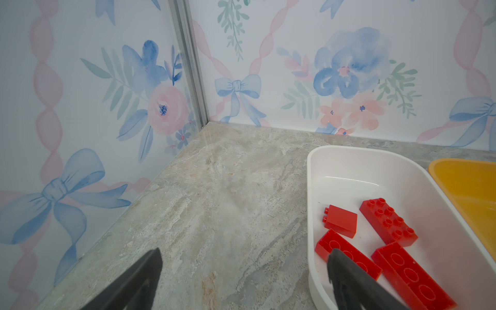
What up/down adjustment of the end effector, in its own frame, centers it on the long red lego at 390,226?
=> down by 0.097 metres
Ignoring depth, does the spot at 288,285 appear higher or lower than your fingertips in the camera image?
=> lower
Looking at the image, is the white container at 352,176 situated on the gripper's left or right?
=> right
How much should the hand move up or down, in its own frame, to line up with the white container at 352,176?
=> down by 0.082 metres
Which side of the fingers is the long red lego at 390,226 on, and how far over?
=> right by 0.204 metres
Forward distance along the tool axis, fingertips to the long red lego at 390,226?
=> about 0.111 metres
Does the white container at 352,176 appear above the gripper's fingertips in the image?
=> yes
